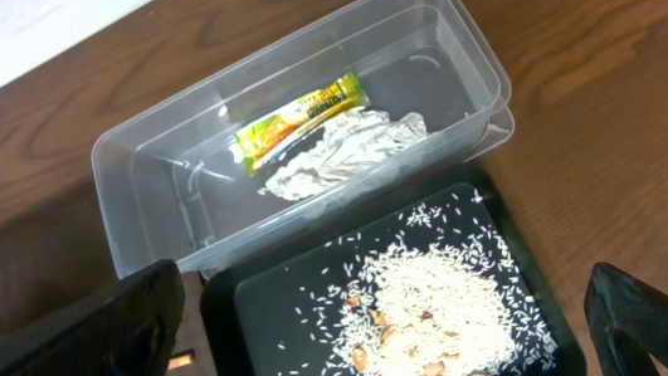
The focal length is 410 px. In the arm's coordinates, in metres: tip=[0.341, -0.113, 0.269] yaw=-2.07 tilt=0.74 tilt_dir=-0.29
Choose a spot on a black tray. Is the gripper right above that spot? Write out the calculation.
Black tray: pixel (252, 298)
Going straight down, the gripper lands at: (438, 279)
Offset right in the image ~ -0.172 m
Offset up in the image ~ -0.020 m
Image right, in the arm's axes = (cos(yaw), sin(yaw)) = (cos(-2.07), sin(-2.07)) = (-0.479, -0.878)
Image up, in the arm's axes = (-sin(yaw), cos(yaw)) = (0.878, -0.479)
Move = offset right * image right + offset up * image up = -0.172 * (-0.479, -0.878) + (-0.020) * (0.878, -0.479) = (0.065, 0.161) m
New position = tip + move = (0.341, -0.113) + (0.065, 0.161) = (0.406, 0.048) m
Length of the move = sqrt(0.065**2 + 0.161**2) = 0.174 m
Lined up (within 0.02 m)? 0.174 >= 0.02, so no
